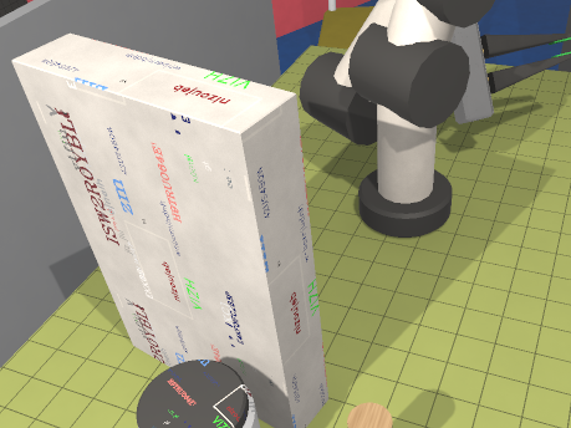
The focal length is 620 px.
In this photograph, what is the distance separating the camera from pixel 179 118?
0.364 meters

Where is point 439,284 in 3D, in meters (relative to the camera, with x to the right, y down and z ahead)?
(0.164, 0.075, 0.648)

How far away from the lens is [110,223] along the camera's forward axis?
0.498 meters

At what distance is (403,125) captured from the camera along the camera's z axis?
64.9 cm

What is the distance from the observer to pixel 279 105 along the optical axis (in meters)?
0.358

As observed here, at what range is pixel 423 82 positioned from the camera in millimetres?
599

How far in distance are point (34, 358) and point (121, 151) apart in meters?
0.313

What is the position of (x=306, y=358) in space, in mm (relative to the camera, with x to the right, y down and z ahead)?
(17, 115, 485)

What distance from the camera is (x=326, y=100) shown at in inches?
28.93

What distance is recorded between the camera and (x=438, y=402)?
0.532 meters

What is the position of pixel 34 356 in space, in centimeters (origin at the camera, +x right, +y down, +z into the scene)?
(-25.4, 14.4, 63.2)

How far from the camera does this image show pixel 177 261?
0.465 metres

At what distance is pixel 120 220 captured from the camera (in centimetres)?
48.4
